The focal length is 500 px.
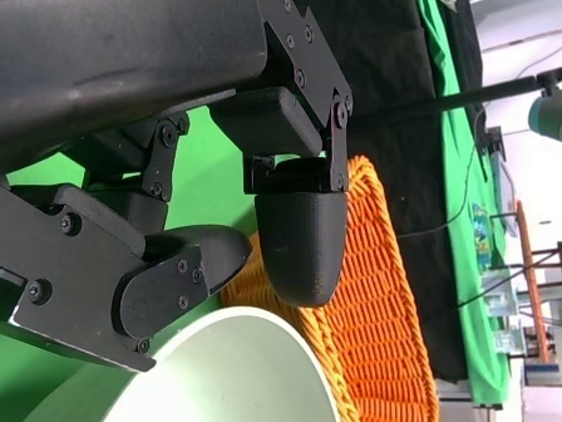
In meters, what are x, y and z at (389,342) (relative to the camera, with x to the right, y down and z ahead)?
(0.107, 0.130, 0.489)

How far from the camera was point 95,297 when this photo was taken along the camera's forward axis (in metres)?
0.084

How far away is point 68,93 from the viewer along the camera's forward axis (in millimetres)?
60

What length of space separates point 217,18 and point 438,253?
3.045 feet

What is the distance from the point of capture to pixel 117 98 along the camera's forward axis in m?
0.067

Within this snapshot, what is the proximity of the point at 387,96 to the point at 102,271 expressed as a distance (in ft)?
2.727

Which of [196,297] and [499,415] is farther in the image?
[499,415]

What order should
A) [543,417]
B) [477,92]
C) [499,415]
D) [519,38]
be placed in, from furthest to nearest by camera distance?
1. [543,417]
2. [519,38]
3. [499,415]
4. [477,92]

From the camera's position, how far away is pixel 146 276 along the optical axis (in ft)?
0.303

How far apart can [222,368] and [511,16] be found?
1702mm

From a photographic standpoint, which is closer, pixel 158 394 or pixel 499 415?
pixel 158 394

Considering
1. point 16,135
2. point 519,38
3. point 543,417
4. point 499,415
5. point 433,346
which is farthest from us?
point 543,417

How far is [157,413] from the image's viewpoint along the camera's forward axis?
0.261 m

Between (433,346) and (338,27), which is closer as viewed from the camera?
(338,27)

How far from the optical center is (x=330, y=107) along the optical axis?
13.7cm

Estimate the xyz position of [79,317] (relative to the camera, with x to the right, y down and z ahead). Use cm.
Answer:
(-3.3, 1.8, 8.1)

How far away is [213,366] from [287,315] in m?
0.061

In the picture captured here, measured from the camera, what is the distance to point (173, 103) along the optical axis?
78 mm

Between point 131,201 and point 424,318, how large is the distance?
38.76 inches

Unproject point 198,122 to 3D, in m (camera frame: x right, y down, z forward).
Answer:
(-0.058, -0.062, 0.350)

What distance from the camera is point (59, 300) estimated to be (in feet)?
0.254

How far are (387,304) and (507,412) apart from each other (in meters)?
1.132

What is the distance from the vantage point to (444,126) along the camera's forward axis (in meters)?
0.861
